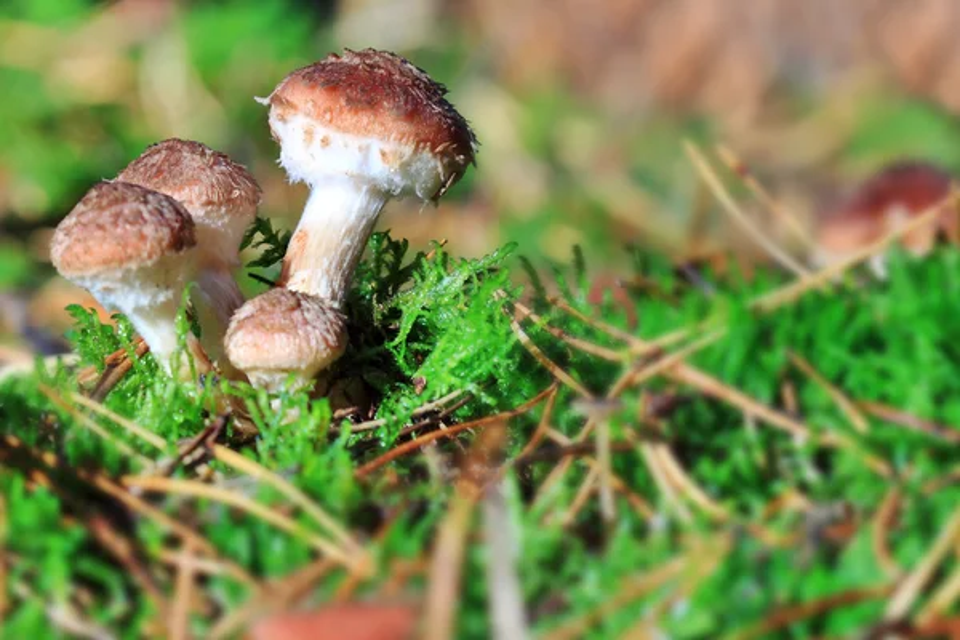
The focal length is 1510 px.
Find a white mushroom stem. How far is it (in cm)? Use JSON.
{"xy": [332, 237], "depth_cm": 31.4}
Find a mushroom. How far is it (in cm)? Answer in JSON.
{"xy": [359, 156], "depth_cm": 30.0}
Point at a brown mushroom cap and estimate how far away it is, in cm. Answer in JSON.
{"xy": [378, 106], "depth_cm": 29.6}
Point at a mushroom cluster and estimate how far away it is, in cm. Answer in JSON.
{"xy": [218, 200], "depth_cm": 30.0}
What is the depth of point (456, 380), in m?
0.299
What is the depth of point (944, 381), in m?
0.256
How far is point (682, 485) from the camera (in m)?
0.255
